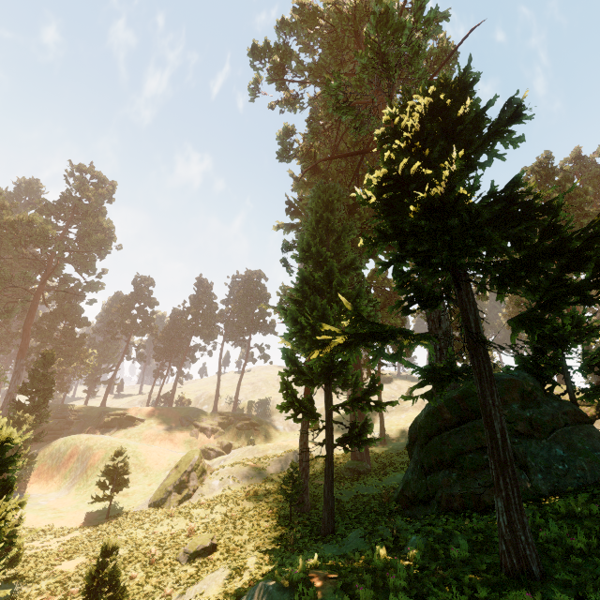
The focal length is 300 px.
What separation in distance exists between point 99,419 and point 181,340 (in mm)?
21547

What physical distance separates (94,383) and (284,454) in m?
61.5

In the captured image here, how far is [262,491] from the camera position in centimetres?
2648

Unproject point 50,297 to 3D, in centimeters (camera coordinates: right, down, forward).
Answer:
(-4890, -46, 5872)

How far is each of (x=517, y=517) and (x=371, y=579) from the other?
392 centimetres

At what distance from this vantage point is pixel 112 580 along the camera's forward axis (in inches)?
498

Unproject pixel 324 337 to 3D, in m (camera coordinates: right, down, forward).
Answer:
(0.77, 1.15, 9.31)

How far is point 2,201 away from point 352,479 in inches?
2650

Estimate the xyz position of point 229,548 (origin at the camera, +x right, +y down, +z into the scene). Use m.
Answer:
(-4.15, 14.58, 17.58)

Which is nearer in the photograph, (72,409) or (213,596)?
(213,596)

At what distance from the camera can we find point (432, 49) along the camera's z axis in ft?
101

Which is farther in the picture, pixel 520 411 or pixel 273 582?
pixel 520 411

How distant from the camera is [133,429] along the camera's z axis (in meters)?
51.4

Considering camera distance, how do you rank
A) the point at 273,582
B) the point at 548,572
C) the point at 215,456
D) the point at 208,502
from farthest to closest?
the point at 215,456
the point at 208,502
the point at 273,582
the point at 548,572

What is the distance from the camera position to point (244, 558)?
15.0 meters

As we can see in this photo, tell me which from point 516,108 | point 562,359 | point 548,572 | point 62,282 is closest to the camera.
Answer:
point 548,572

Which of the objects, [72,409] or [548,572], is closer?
[548,572]

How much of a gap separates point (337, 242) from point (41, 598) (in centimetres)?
2542

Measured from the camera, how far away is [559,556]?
689 centimetres

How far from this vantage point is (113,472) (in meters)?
30.3

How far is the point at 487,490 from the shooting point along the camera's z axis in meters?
12.8

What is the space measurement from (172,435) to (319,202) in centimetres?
4786

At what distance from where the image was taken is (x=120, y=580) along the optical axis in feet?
42.8
